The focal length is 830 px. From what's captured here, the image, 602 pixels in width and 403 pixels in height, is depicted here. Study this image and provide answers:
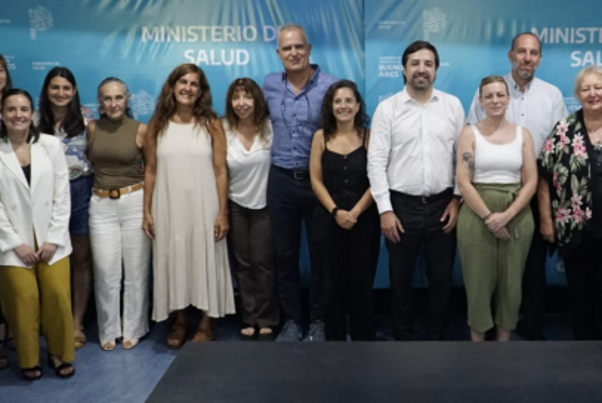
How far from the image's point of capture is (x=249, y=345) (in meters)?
2.77

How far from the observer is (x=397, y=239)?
14.9ft

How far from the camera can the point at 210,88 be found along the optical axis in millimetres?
5446

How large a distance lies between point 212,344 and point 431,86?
7.31 feet

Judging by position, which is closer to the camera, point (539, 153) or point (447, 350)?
point (447, 350)

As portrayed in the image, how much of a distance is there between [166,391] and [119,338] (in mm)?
3030

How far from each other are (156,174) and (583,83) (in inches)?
97.8

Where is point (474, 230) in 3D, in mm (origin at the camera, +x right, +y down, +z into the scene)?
(921, 154, 4379)

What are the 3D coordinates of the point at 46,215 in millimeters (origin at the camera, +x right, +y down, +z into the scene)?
(-1347, 73, 4573)

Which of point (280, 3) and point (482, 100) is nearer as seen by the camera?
point (482, 100)

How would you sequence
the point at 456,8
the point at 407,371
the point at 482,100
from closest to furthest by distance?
the point at 407,371 < the point at 482,100 < the point at 456,8

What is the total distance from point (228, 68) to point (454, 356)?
11.0 ft

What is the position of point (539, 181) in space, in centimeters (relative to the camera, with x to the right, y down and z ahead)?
(130, -11, 445)

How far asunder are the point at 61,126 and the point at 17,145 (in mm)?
472

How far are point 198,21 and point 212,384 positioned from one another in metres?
3.48

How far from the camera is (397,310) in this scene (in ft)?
15.5

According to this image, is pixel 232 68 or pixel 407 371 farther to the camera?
pixel 232 68

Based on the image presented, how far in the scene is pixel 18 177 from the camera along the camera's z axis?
4.46 metres

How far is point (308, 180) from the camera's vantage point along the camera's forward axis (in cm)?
484

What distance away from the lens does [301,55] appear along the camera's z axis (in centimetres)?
482

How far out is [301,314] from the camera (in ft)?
17.0

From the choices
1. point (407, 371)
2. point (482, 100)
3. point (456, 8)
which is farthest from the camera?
point (456, 8)

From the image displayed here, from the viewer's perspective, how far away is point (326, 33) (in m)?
5.38
